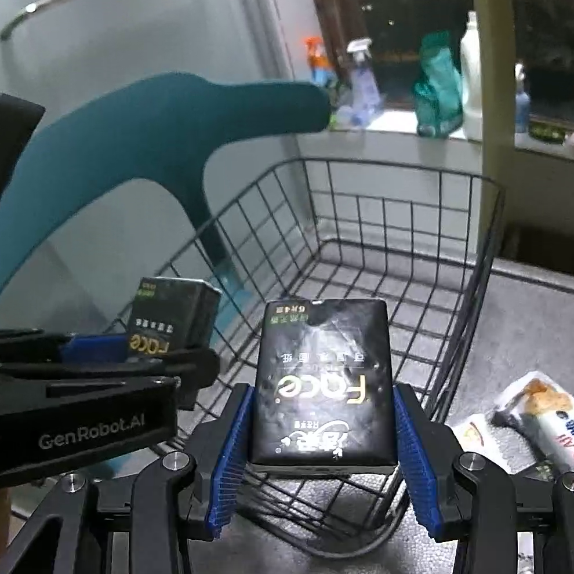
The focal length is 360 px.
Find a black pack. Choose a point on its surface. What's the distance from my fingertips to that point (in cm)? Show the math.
Where the fingertips would meet: at (321, 399), depth ≈ 12.9 cm
Black pack: at (324, 396), depth ≈ 11.4 cm
Ahead = object depth - fingertip depth = 11.4 - 12.9 = -1.5 cm
Right of the fingertips ≈ 0.1 cm
Down from the fingertips ≈ -0.6 cm
Straight-line distance = √(ahead² + right² + down²) = √((-1.5)² + 0.1² + (-0.6)²) = 1.6 cm
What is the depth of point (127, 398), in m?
0.084
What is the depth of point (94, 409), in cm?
7.5
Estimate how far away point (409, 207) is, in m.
0.971
